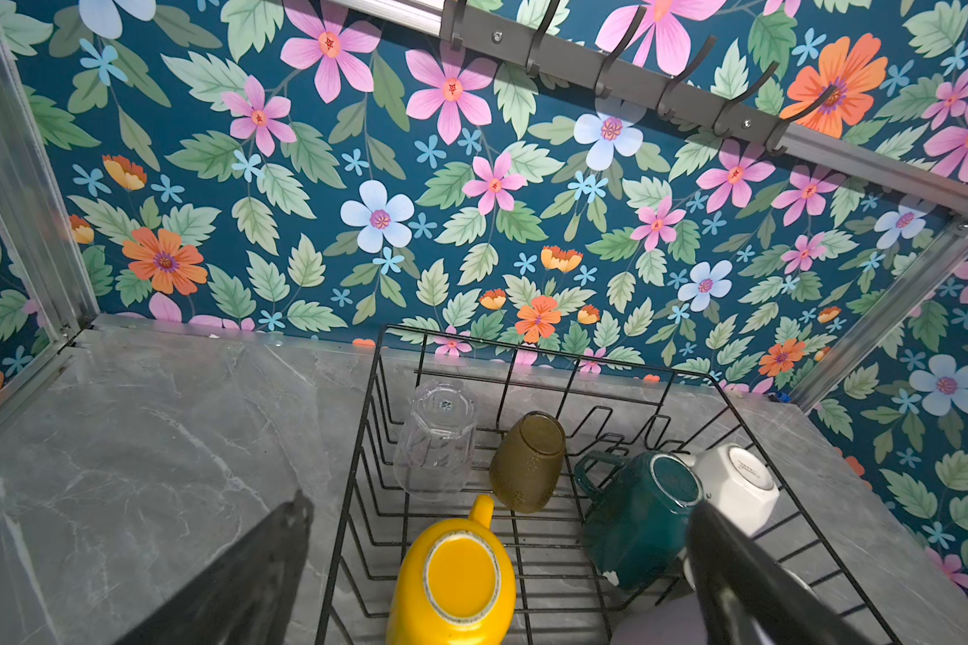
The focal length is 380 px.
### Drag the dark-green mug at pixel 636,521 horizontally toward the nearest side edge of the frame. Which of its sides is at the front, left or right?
Right

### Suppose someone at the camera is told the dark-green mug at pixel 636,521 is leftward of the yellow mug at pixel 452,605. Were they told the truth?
No

